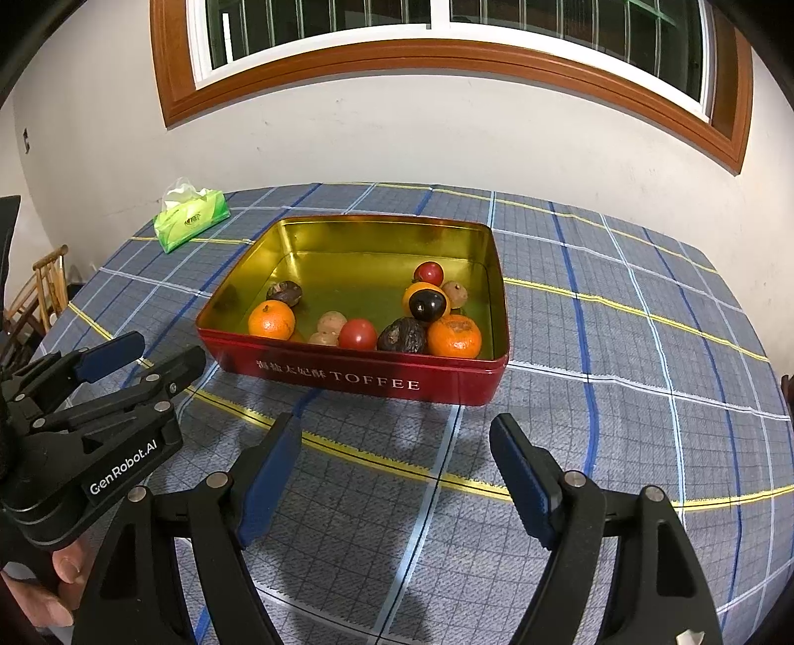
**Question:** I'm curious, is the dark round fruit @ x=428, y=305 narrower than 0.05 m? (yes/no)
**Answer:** yes

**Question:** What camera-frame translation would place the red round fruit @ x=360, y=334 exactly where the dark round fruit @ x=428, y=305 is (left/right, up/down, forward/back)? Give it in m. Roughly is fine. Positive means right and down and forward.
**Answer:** (+0.05, -0.02, -0.01)

